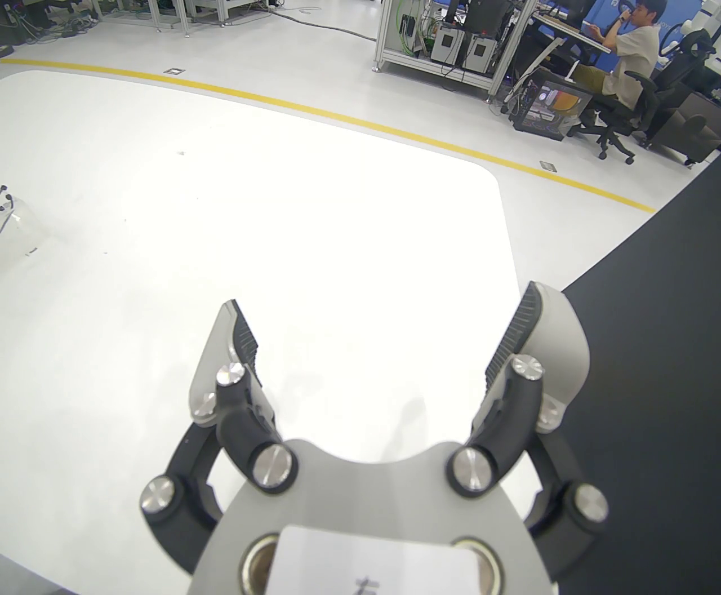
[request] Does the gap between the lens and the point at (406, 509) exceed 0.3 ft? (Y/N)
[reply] N
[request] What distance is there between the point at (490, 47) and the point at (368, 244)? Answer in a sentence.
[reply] Going straight from the point at (490, 47) to the point at (368, 244) covers 10.3 ft.
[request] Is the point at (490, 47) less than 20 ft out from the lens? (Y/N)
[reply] Y
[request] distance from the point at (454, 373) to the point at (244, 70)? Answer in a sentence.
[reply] In the real scene, the point at (454, 373) and the point at (244, 70) are separated by 9.5 ft, point to point.
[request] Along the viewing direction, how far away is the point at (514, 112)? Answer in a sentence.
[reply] The camera sees the point at (514, 112) at a depth of 7.9 ft.
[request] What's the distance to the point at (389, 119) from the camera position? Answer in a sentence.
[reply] The point at (389, 119) is at a depth of 6.8 ft.
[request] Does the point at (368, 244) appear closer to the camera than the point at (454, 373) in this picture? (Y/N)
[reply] N
